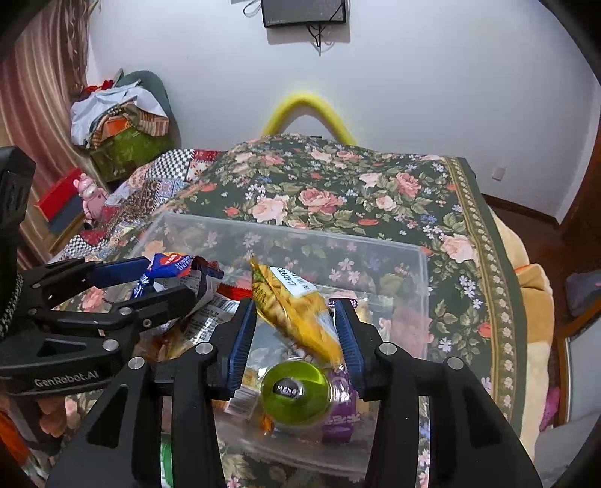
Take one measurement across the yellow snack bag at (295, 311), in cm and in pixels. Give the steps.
Actual span ≈ 3.5 cm
Endpoints: (281, 331), (315, 286)
Span in the image = √((315 − 281)² + (331 − 286)²) = 56 px
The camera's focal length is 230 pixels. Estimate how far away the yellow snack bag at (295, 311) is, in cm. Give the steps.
Distance from the camera = focal length × actual span / span in the image = 230 × 3.5 / 56 = 14.4 cm
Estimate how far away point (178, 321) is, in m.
0.17
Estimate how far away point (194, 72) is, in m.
1.00
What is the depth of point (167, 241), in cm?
22.6
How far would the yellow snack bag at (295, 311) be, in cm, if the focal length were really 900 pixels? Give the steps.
Distance from the camera = focal length × actual span / span in the image = 900 × 3.5 / 56 = 56.2 cm
